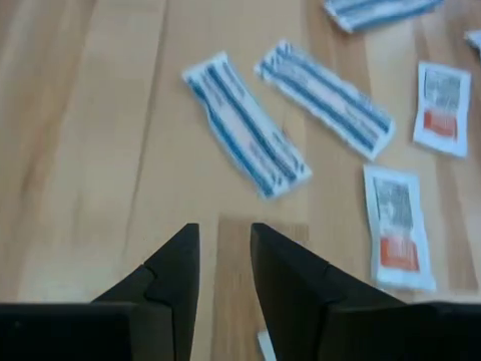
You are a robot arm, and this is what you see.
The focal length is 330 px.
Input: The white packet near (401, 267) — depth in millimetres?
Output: It's roughly 164 millimeters from the lens.
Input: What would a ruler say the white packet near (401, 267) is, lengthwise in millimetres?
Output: I'd put the white packet near (401, 267) at 64 millimeters.
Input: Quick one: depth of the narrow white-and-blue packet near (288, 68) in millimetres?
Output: I'd estimate 202 millimeters.
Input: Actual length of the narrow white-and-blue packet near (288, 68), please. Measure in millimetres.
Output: Roughly 91 millimeters.
